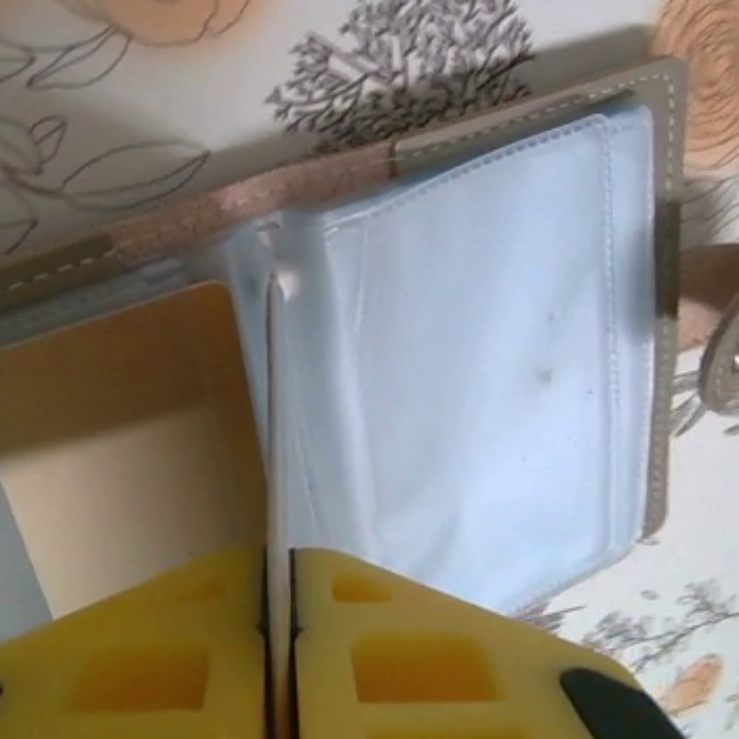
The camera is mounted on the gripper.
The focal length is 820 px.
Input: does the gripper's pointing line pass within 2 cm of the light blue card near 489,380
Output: No.
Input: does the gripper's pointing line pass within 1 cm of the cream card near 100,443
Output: No.
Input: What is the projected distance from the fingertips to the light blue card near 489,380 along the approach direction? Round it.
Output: Approx. 2 in.
